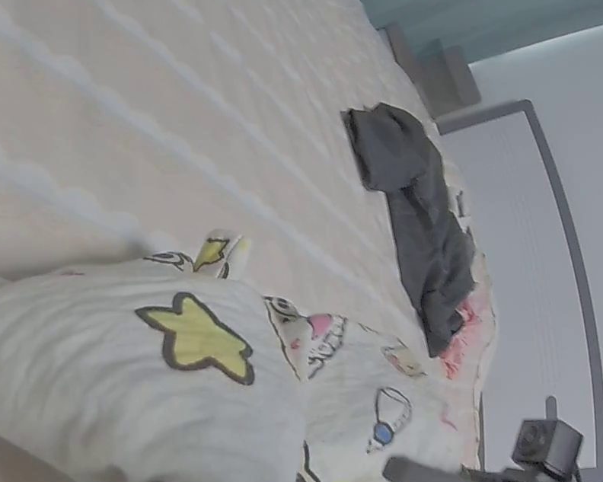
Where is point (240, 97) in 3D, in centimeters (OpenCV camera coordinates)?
(-5.3, -13.5, 36.2)

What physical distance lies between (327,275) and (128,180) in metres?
0.26

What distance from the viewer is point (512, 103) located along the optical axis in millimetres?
1664

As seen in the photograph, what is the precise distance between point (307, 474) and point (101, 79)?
0.24 metres

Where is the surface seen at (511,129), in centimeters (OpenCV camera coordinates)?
(90.2, -48.3, 163.0)

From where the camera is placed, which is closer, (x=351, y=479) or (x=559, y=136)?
(x=351, y=479)

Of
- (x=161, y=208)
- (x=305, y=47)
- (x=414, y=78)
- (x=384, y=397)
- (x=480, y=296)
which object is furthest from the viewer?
(x=414, y=78)

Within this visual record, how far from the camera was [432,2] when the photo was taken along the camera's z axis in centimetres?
157.5

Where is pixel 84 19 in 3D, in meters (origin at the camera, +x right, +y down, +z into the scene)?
(-0.131, -0.149, 0.215)

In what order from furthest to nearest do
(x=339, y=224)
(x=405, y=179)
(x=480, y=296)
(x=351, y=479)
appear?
1. (x=480, y=296)
2. (x=405, y=179)
3. (x=339, y=224)
4. (x=351, y=479)

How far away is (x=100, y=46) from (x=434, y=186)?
0.65 meters

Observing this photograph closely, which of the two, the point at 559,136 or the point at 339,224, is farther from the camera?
the point at 559,136

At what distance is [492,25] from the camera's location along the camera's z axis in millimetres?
1679

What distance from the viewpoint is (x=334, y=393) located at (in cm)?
17.6

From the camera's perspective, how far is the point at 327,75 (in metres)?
0.63

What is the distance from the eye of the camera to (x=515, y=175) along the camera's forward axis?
1.55 metres

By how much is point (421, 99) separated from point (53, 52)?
1.70m

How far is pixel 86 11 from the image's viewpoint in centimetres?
21.7

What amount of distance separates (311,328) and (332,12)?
0.82m

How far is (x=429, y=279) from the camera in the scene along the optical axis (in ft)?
2.37

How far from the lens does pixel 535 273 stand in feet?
4.53

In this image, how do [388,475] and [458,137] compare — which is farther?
[458,137]

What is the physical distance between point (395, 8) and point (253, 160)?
1623mm
